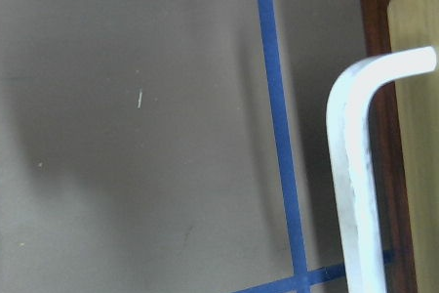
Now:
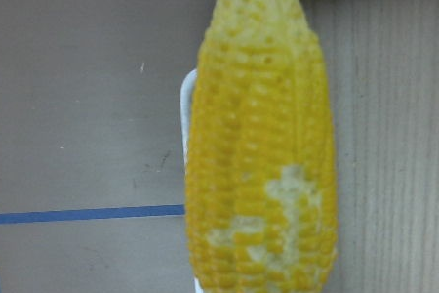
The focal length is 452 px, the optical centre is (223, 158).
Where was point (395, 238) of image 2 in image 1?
out of view
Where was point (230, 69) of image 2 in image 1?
moved
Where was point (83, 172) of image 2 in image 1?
[60, 278]
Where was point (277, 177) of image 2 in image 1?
moved
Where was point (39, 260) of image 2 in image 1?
out of view
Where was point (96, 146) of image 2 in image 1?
[77, 232]
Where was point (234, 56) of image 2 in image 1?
moved
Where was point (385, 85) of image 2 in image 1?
out of view
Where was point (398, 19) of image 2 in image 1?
out of view
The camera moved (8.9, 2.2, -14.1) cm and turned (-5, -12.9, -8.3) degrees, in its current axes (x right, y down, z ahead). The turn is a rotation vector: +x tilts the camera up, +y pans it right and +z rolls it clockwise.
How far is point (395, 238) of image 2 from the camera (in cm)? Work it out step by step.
In image 1: out of view, so can't triangulate
Depth by eye ~ 31.2 cm
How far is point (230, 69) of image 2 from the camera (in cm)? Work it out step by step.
In image 1: it moved, so can't triangulate
Depth by eye ~ 11.4 cm
